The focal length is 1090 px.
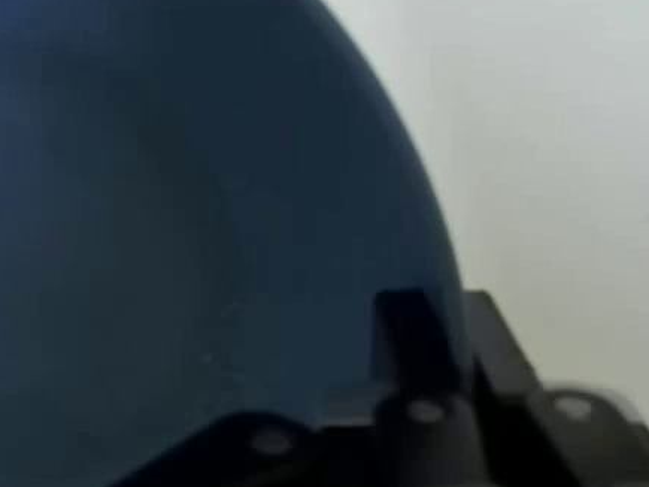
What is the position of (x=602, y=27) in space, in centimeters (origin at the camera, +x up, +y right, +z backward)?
(8.9, 11.4, -46.2)

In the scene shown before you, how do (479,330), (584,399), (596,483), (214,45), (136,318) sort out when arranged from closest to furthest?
1. (596,483)
2. (584,399)
3. (479,330)
4. (214,45)
5. (136,318)

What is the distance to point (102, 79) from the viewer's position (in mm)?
194

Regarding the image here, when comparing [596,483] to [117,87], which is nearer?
[596,483]

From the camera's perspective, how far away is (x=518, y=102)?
0.507m

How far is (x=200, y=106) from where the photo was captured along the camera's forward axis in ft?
0.624

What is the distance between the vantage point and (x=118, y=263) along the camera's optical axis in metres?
0.204

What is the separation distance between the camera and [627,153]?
487 millimetres

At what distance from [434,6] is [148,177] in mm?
329

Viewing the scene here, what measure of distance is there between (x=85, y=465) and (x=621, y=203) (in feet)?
1.146

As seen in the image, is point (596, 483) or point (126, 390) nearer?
point (596, 483)

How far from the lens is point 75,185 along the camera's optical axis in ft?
0.660

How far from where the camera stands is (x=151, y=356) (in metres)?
0.207

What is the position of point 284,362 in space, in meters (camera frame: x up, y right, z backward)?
(-0.021, -0.008, -0.197)

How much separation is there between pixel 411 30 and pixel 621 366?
0.195 meters

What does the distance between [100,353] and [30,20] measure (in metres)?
0.064

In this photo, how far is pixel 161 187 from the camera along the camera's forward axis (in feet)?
0.657
